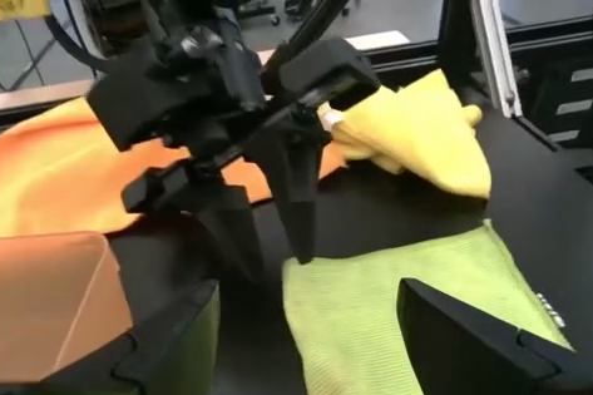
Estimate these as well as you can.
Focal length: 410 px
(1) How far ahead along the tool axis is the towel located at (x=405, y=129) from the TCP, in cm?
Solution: 23.0 cm
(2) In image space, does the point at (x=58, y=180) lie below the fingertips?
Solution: no
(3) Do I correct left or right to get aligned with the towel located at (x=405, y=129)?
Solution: right
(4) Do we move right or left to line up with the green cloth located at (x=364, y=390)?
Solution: right
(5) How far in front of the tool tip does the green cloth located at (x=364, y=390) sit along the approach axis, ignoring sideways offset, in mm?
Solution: 71 mm
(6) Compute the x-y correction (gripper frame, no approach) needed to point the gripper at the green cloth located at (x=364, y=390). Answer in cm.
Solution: 3.6 cm to the right; 9.4 cm down
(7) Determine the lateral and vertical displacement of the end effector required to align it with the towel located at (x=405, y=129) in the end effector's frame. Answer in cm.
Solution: 9.2 cm to the right; 2.0 cm up
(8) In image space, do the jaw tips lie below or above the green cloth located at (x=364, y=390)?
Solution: above
